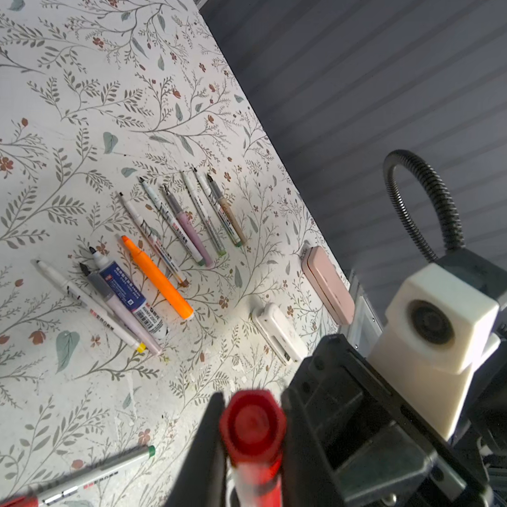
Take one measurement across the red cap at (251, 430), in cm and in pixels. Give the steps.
Actual size ≈ 1.8 cm
Edge pixels: (247, 462), (258, 389)
Size in pixels = √((258 - 247)² + (462 - 389)²) = 74 px
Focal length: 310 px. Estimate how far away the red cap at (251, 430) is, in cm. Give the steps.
Depth = focal length · actual size / size in pixels = 310 · 1.8 / 74 = 7.5 cm
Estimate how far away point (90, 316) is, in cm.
31.0
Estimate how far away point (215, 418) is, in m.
0.076
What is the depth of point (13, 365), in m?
0.253
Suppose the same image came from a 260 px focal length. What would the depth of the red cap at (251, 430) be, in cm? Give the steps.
Depth = focal length · actual size / size in pixels = 260 · 1.8 / 74 = 6.3 cm
